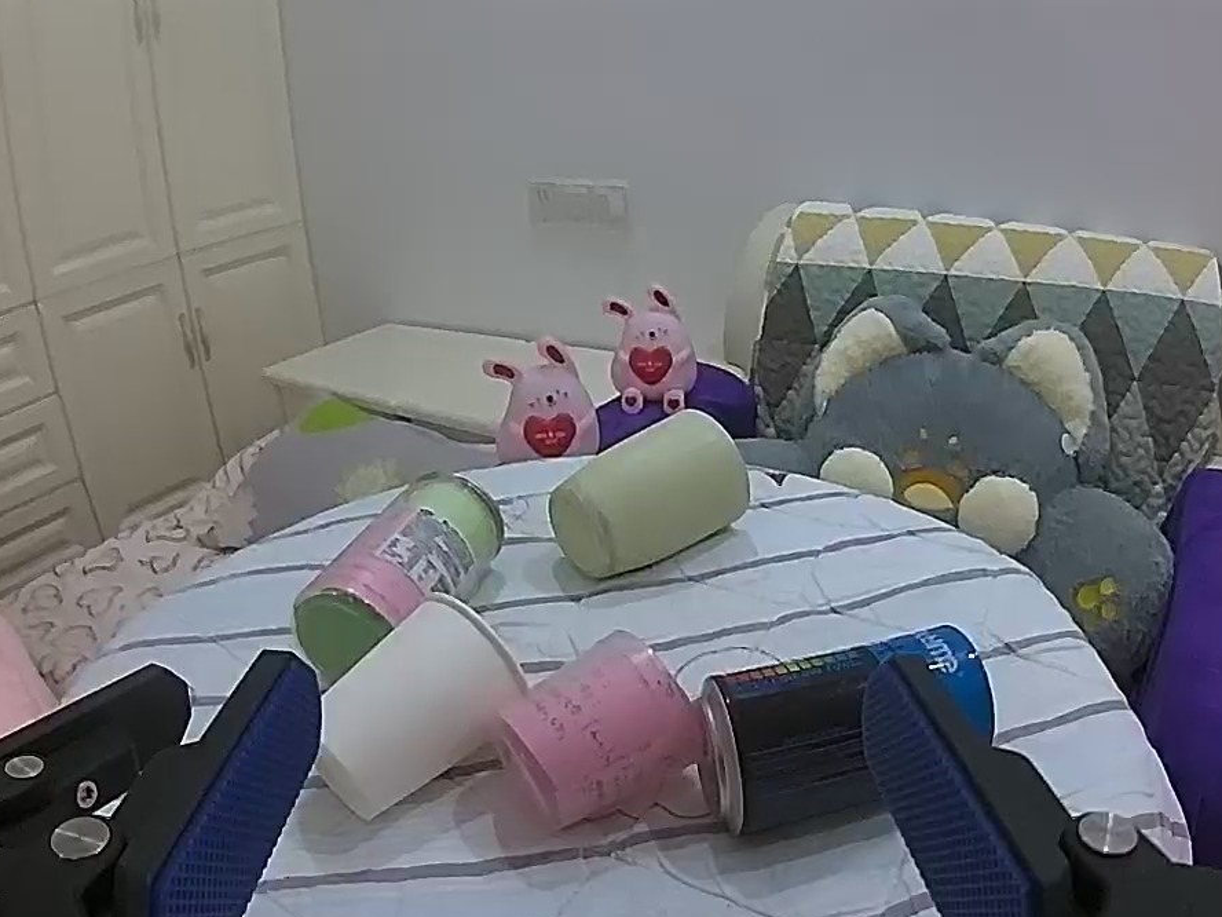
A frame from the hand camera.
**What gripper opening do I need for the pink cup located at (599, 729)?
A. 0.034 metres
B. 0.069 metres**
B.

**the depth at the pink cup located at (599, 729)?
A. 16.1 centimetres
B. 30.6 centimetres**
B.

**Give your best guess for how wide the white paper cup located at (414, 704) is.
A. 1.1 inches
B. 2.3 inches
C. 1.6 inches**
B.

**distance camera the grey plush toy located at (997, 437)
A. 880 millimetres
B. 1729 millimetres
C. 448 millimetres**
A.

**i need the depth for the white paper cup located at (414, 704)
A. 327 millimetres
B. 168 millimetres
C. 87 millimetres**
A.

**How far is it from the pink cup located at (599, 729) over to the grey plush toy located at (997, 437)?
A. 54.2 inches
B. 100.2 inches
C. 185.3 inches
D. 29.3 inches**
D.

